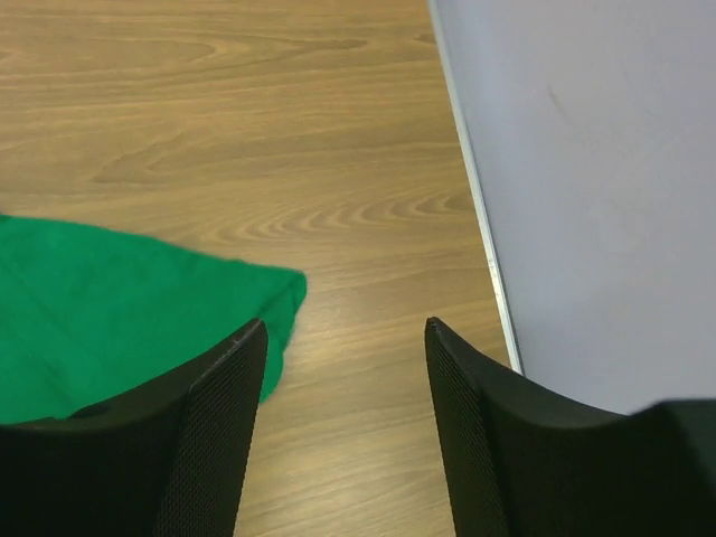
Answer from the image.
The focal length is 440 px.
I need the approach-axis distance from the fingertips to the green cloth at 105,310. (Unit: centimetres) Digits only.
9.7
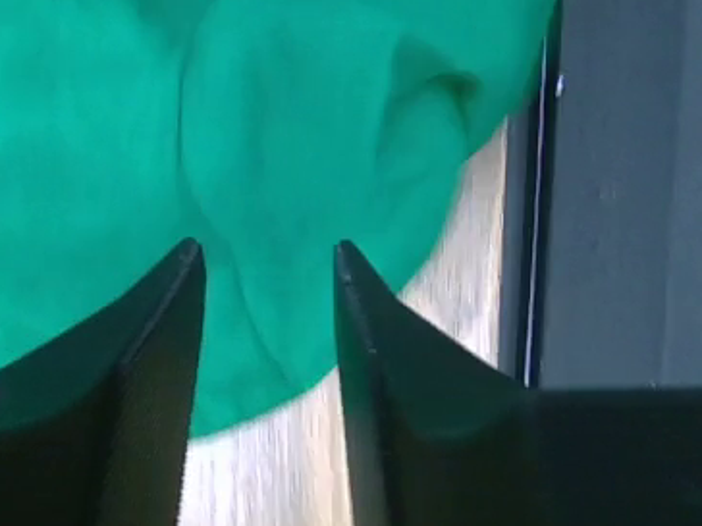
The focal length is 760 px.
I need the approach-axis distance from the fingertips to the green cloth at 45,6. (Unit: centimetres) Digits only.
10.0
